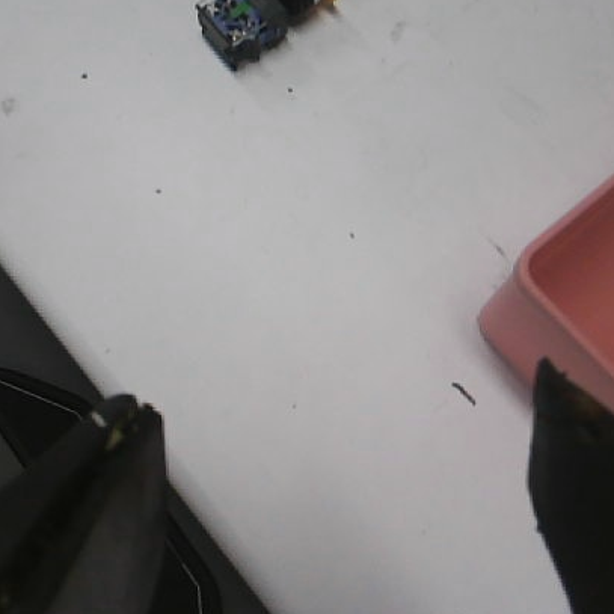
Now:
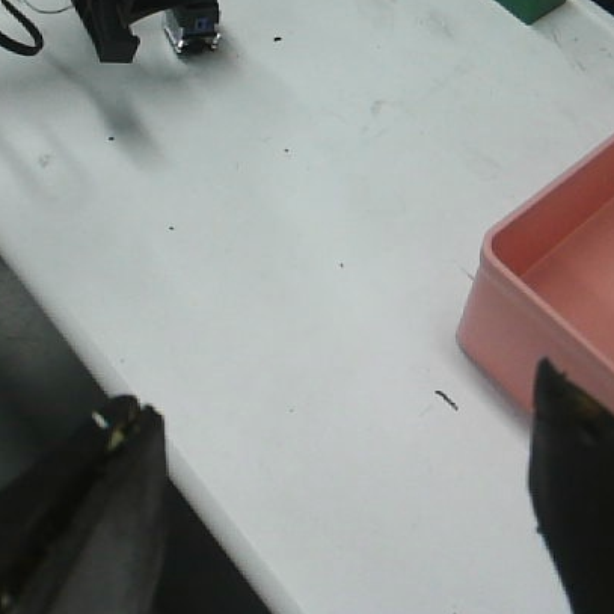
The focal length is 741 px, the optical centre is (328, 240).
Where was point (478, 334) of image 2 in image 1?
[504, 336]
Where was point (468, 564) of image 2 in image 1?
[478, 579]
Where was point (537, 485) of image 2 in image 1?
on the gripper
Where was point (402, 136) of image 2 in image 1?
[426, 69]
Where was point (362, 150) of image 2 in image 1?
[380, 88]
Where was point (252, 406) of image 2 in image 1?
[251, 405]
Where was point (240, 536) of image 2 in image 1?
[239, 549]
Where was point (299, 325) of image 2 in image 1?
[303, 309]
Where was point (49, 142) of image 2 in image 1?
[12, 81]
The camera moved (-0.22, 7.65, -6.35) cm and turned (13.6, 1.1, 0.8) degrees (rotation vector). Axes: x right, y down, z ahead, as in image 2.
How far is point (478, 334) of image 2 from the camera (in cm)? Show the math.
Match in image 1: (504, 336)
Lens distortion: small
Without the rotation = (504, 336) rotated by (-13.6, -1.1, -0.8) degrees = (502, 521)
Disparity in y = 521 - 334 = 187 px
Pixels from centre = 521 - 240 = 281 px
Depth = (focal length · move down - pixels from centre · move ahead) / disparity = (741 · 7.65 - 281 · (-6.35)) / 187 = (5668.65 - (-1784.35)) / 187 = 7453 / 187 = 39.9 cm
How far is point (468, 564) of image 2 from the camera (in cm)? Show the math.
Match in image 1: (478, 579)
Lens distortion: small
Without the rotation = (478, 579) rotated by (-13.6, -1.1, -0.8) degrees = (492, 818)
Disparity in y = 818 - 564 = 254 px
Pixels from centre = 818 - 240 = 578 px
Depth = (focal length · move down - pixels from centre · move ahead) / disparity = (741 · 7.65 - 578 · (-6.35)) / 254 = (5668.65 - (-3670.3)) / 254 = 9338.95 / 254 = 36.8 cm
